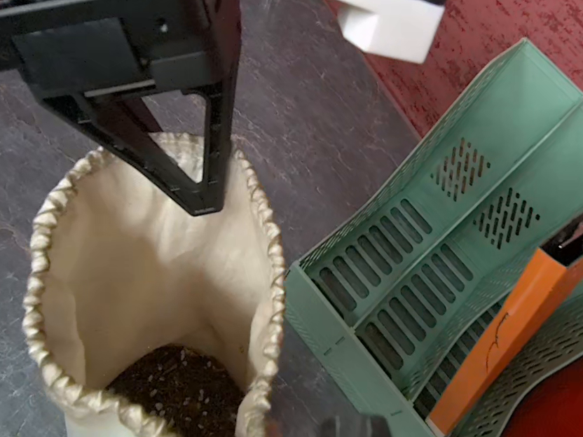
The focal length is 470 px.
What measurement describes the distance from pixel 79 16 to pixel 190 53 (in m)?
0.026

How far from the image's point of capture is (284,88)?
694 millimetres

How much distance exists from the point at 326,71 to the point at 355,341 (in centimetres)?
43.7

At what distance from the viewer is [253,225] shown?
0.220 meters

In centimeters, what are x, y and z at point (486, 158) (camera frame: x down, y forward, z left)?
(-6.8, 53.9, -23.6)

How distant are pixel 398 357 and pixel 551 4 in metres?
0.428

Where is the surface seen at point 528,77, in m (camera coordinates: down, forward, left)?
(-0.137, 0.453, -0.247)

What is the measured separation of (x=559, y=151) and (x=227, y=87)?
0.431m

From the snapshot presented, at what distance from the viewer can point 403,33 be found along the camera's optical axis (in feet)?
0.506

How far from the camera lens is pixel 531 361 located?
1.681 ft

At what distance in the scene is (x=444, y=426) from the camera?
413 millimetres

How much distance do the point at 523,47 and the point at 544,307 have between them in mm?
269

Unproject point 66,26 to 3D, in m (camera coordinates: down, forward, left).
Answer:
(-0.045, 0.120, 0.055)

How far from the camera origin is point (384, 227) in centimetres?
62.4

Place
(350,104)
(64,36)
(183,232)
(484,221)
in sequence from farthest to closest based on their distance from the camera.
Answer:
(350,104)
(484,221)
(183,232)
(64,36)

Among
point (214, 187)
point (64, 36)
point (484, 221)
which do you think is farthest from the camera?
point (484, 221)

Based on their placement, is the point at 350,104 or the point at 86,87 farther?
the point at 350,104

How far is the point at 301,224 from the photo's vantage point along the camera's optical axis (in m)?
0.597

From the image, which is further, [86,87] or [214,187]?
[214,187]

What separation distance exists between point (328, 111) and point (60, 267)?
0.538 meters

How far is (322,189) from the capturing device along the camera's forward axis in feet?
2.067

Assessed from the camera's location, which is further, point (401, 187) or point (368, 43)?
point (401, 187)

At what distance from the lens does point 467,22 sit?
0.615 metres
